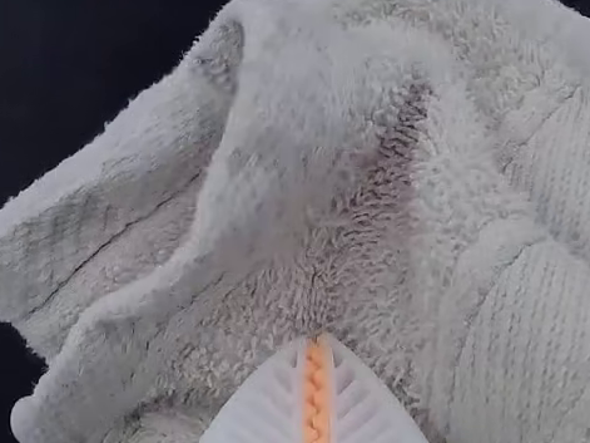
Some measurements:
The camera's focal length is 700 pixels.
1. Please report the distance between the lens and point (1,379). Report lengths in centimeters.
Around 20.2 centimeters.
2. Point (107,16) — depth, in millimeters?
About 279 millimeters from the camera.
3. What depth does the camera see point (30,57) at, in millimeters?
305 millimeters, roughly.
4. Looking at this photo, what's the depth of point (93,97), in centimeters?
Looks like 24.9 centimeters.
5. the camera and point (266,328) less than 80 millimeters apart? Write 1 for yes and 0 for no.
0
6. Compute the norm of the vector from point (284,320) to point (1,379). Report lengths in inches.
I'd say 4.6 inches.
